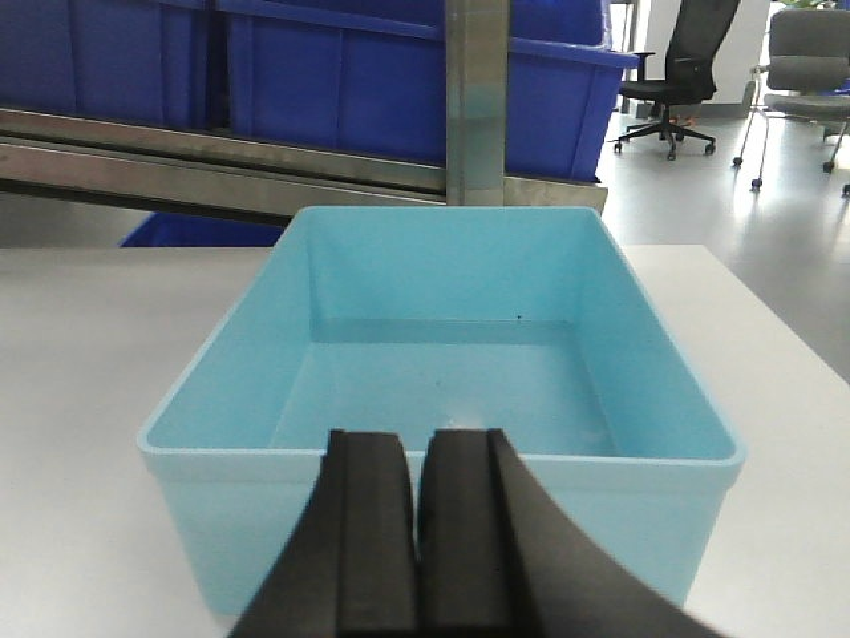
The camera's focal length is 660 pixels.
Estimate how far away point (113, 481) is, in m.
0.396
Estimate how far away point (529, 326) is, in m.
0.545
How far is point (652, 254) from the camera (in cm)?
75.3
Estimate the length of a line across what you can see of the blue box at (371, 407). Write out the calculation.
True span ≈ 24.0 cm
Edges: (155, 413), (708, 399)
Span in the image = √((708 - 155)² + (413 - 399)²) = 553 px
